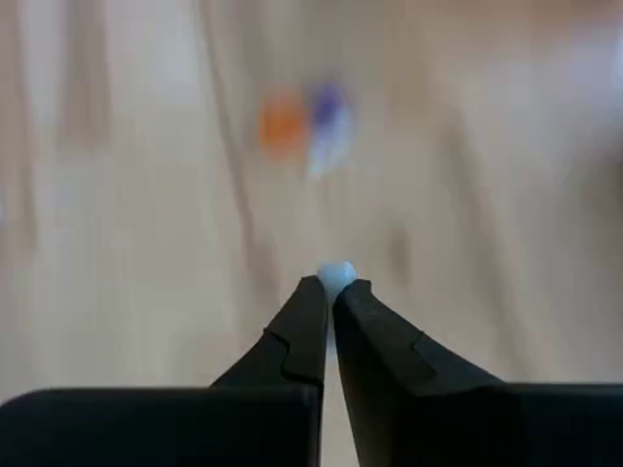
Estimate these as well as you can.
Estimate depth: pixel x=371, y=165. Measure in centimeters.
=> 21.9cm
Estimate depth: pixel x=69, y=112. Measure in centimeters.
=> 21.8cm
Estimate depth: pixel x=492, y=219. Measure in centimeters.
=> 21.6cm
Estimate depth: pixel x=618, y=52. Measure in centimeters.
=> 24.0cm
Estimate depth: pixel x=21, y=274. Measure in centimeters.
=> 20.0cm
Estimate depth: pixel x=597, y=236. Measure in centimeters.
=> 21.7cm
